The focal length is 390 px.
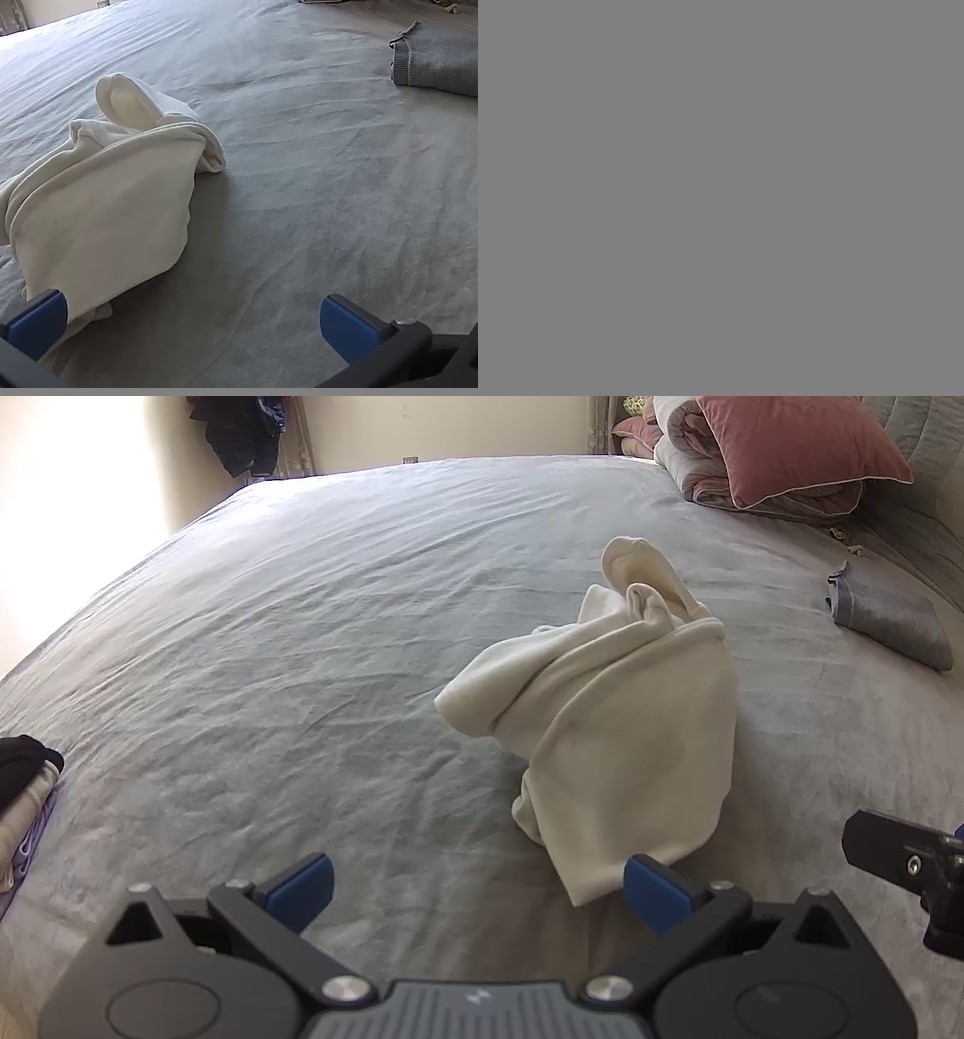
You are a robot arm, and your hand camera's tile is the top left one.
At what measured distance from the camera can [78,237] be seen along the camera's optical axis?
0.23 metres

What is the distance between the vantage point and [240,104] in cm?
50.6

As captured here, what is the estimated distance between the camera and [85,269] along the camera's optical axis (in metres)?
0.23

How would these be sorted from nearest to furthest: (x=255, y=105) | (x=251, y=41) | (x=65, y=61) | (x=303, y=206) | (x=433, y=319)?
1. (x=433, y=319)
2. (x=303, y=206)
3. (x=255, y=105)
4. (x=251, y=41)
5. (x=65, y=61)

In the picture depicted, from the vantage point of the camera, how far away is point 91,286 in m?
0.23

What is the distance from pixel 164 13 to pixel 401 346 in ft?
3.85

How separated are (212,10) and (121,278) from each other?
915 mm

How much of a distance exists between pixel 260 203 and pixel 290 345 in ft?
0.47

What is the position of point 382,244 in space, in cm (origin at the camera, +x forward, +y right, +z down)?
(28.6, 11.1, 3.8)

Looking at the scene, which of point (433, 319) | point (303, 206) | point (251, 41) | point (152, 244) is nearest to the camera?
point (433, 319)

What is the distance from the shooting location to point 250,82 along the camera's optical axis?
0.56m

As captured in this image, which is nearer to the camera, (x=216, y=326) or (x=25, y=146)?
(x=216, y=326)

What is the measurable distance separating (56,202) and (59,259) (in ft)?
0.14

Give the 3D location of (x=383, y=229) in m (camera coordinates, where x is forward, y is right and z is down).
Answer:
(0.298, 0.117, 0.027)

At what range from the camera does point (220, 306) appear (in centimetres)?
26.6

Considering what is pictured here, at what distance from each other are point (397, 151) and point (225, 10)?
0.74 metres

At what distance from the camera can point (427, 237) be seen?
0.28 m

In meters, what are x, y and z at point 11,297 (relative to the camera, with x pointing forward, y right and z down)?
(0.292, -0.197, 0.091)

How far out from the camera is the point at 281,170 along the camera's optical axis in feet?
1.25

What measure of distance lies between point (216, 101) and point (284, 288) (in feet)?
1.07

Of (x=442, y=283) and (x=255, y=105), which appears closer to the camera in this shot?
(x=442, y=283)

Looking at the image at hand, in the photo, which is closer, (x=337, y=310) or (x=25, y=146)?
(x=337, y=310)

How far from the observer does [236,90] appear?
543 millimetres
